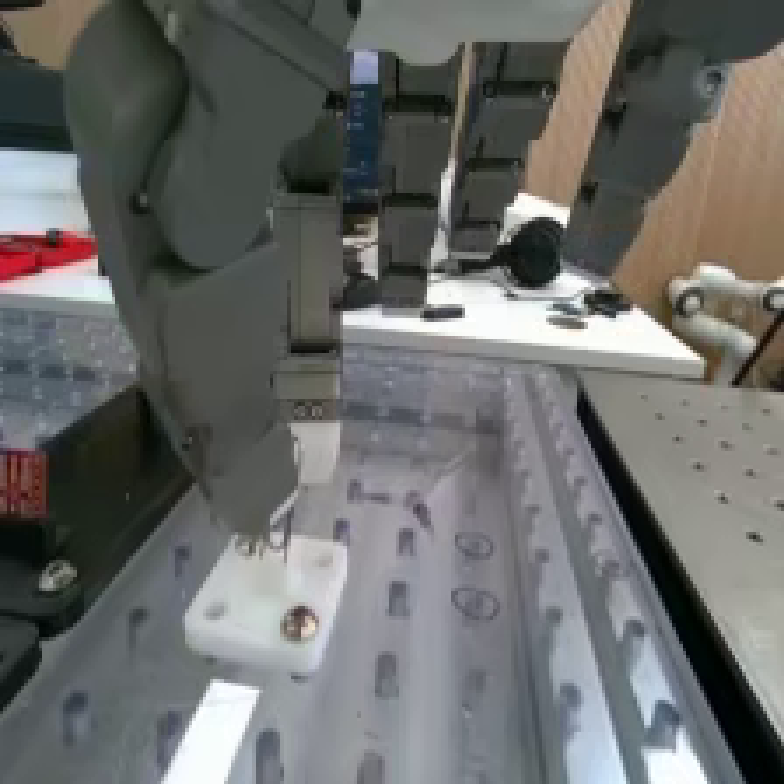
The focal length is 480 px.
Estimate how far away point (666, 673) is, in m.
0.135
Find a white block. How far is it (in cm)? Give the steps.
Pixel: (264, 610)
Edges: (205, 582), (334, 615)
Size in the image = sqrt((334 - 205)^2 + (615 - 582)^2) = 133 px
True size ≈ 4.0 cm
Distance from the camera = focal length * true size / size in the image = 480 * 4.0 / 133 = 14.4 cm
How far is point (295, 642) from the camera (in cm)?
12.8
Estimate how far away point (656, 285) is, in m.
2.323
